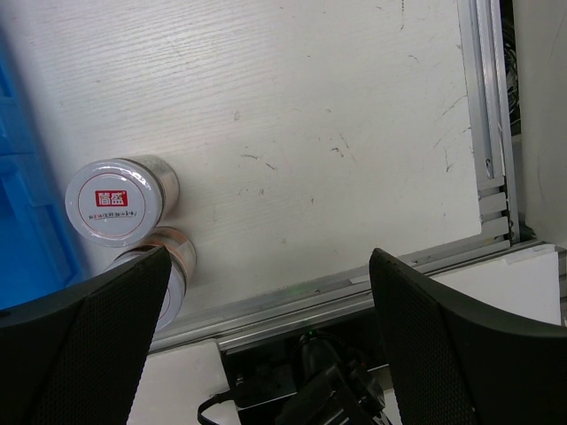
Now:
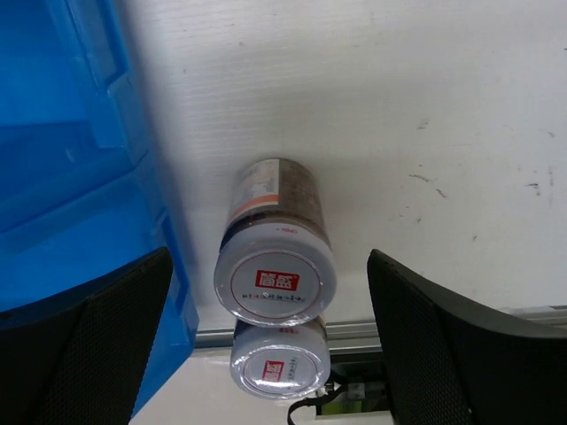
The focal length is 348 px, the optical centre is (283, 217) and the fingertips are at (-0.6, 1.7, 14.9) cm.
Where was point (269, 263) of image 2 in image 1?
[103, 184]
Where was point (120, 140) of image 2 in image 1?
[2, 132]
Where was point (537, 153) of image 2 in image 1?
[325, 125]
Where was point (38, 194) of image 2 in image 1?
out of view
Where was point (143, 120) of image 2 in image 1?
[27, 132]
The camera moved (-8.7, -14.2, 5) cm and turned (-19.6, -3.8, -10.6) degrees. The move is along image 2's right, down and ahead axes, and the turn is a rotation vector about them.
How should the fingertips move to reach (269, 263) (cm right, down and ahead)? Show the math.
Same point in image 1: (103, 184)
Lens distortion: small
Without the rotation = (103, 184) rotated by (19.6, 3.8, 10.6) degrees = (134, 24)
Disparity in y = 24 − 263 = -239 px
Pixels from centre = 24 − 217 = -193 px
Depth = (focal length × move down − pixels from centre × move ahead) / disparity = (348 × (-14.2) − (-193) × 5) / (-239) = (-4941.6 − (-965)) / (-239) = -3976.6 / (-239) = 16.6 cm
Right of the camera = (x − centre x) × depth / focal length = (269 − 283) × 16.6 / 348 = -0.7 cm
Down from the camera = (y − centre y) × depth / focal length = (263 − 217) × 16.6 / 348 = 2.2 cm
From the fingertips = (right, down, depth) − fingertips = (-0.7, 2.2, 16.6) − (-0.6, 1.7, 14.9) = (-0.1, 0.5, 1.7) cm
If I closed now, would that point be between the fingertips? maybe
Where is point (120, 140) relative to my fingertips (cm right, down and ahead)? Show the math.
Same point in image 1: (2, 132)
Lens distortion: small
Without the rotation = (2, 132) rotated by (19.6, 3.8, 10.6) degrees = (25, -62)
Disparity in y = -62 − 140 = -202 px
Pixels from centre = -62 − 217 = -279 px
Depth = (focal length × move down − pixels from centre × move ahead) / disparity = (348 × (-14.2) − (-279) × 5) / (-202) = (-4941.6 − (-1395)) / (-202) = -3546.6 / (-202) = 17.6 cm
Right of the camera = (x − centre x) × depth / focal length = (120 − 283) × 17.6 / 348 = -8.2 cm
Down from the camera = (y − centre y) × depth / focal length = (140 − 217) × 17.6 / 348 = -3.9 cm
From the fingertips = (right, down, depth) − fingertips = (-8.2, -3.9, 17.6) − (-0.6, 1.7, 14.9) = (-7.6, -5.6, 2.7) cm
If I closed now, would that point be between the fingertips? no
